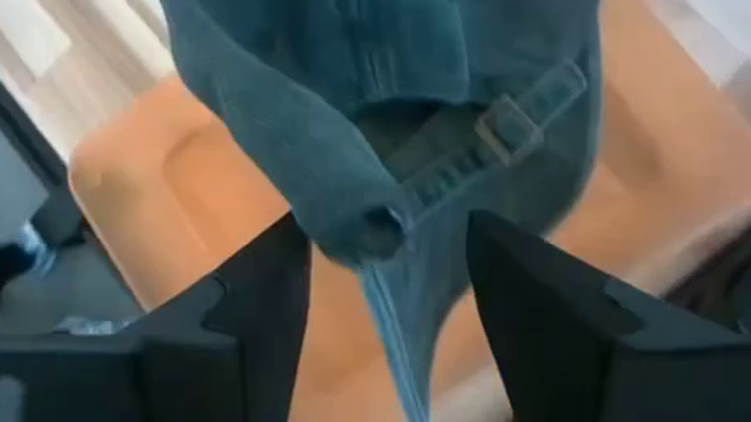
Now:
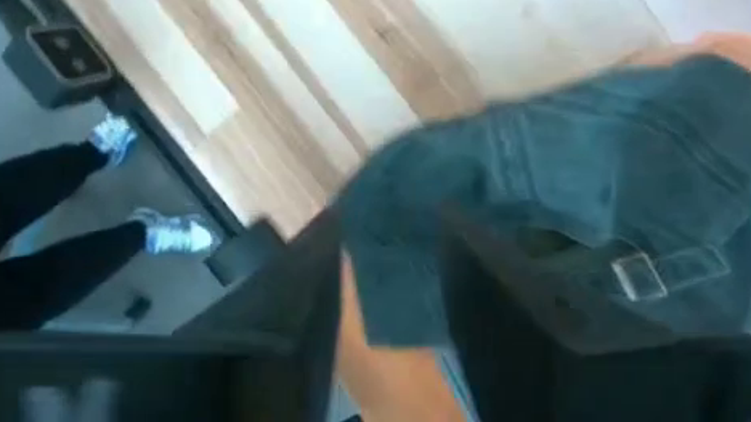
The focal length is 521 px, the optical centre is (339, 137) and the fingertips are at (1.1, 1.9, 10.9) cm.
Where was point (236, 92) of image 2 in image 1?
[64, 21]
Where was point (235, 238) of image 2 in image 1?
[58, 186]
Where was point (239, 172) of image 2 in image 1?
[65, 104]
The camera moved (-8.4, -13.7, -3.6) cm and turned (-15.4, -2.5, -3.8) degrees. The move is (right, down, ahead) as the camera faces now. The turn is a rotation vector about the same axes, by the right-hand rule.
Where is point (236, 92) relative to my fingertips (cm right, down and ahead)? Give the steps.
In image 1: (64, 21)
Lens distortion: small
With the camera's turn undone = (64, 21) rotated by (15.4, 2.5, 3.8) degrees = (78, -154)
Shift in y = -154 - 92 = -246 px
Pixels from centre = -154 - 137 = -291 px
Depth = (focal length * move down - pixels from centre * move ahead) / shift = (521 * (-13.7) - (-291) * (-3.6)) / (-246) = (-7137.7 - 1047.6) / (-246) = -8185.3 / (-246) = 33.3 cm
Right of the camera = (x - centre x) * depth / focal length = (236 - 339) * 33.3 / 521 = -6.6 cm
Down from the camera = (y - centre y) * depth / focal length = (92 - 137) * 33.3 / 521 = -2.9 cm
From the fingertips = (right, down, depth) - fingertips = (-6.6, -2.9, 33.3) - (1.1, 1.9, 10.9) = (-7.7, -4.8, 22.4) cm
Between the fingers? no
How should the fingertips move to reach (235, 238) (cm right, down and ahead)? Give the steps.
In image 1: (58, 186)
Lens distortion: small
With the camera's turn undone = (58, 186) rotated by (15.4, 2.5, 3.8) degrees = (85, 27)
Shift in y = 27 - 238 = -211 px
Pixels from centre = 27 - 137 = -110 px
Depth = (focal length * move down - pixels from centre * move ahead) / shift = (521 * (-13.7) - (-110) * (-3.6)) / (-211) = (-7137.7 - 396) / (-211) = -7533.7 / (-211) = 35.7 cm
Right of the camera = (x - centre x) * depth / focal length = (235 - 339) * 35.7 / 521 = -7.1 cm
Down from the camera = (y - centre y) * depth / focal length = (238 - 137) * 35.7 / 521 = 6.9 cm
From the fingertips = (right, down, depth) - fingertips = (-7.1, 6.9, 35.7) - (1.1, 1.9, 10.9) = (-8.2, 5.0, 24.8) cm
Between the fingers? no
